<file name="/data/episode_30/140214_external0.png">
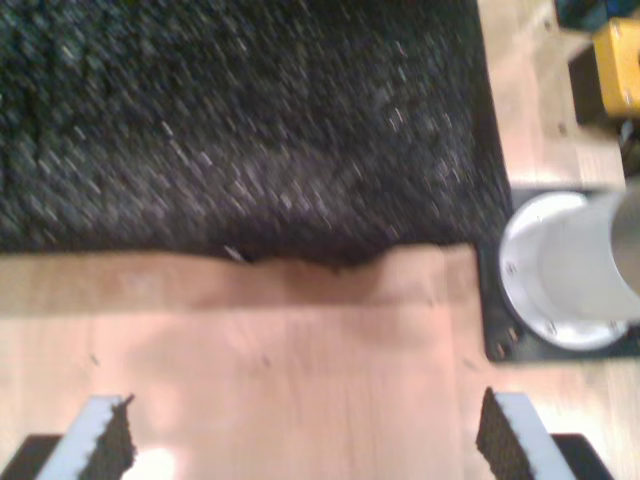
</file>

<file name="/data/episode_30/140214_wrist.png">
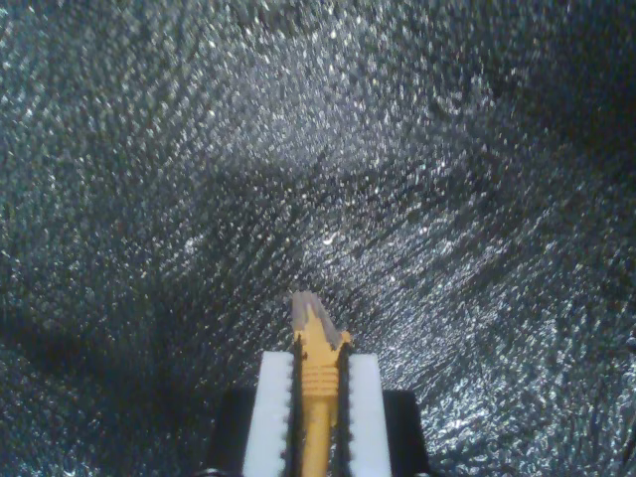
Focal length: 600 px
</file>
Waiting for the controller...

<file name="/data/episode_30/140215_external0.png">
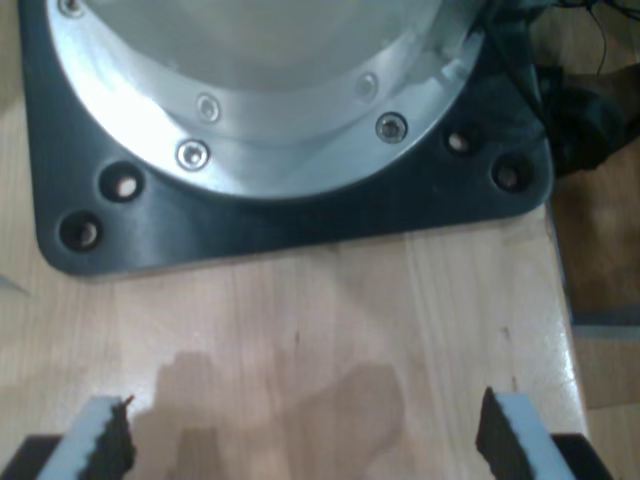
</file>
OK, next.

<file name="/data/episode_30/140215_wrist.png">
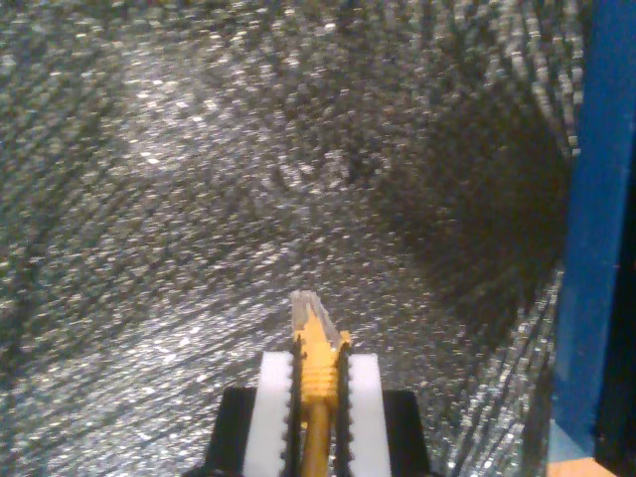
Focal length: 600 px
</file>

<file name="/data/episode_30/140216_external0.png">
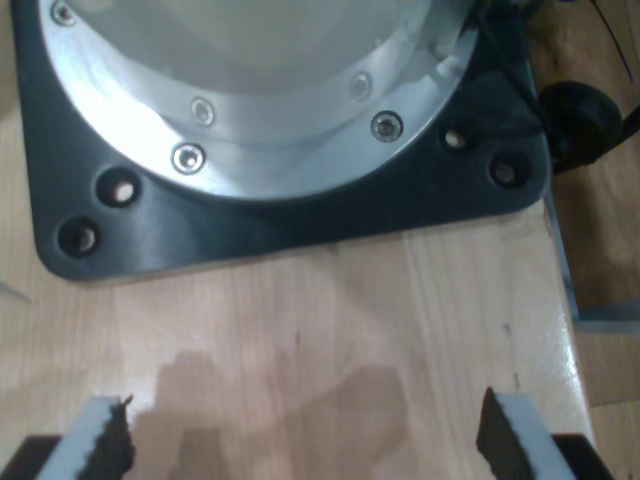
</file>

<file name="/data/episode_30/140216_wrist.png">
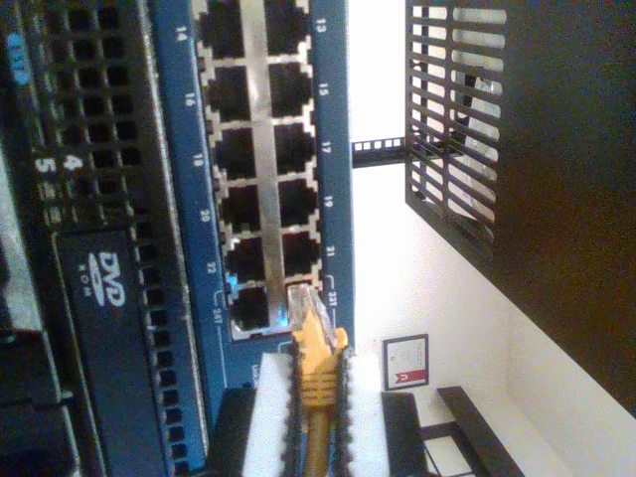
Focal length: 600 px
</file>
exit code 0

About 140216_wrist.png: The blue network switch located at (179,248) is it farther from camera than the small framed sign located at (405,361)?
No
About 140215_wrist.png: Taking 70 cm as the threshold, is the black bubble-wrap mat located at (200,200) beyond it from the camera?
No
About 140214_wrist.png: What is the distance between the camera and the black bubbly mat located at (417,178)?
36.9 cm
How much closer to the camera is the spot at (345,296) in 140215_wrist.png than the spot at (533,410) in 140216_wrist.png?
256.9 cm
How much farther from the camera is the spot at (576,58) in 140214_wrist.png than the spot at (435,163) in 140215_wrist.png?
5.3 cm
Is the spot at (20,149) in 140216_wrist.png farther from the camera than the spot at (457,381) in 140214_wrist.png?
No
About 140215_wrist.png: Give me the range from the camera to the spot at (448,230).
33.0 cm
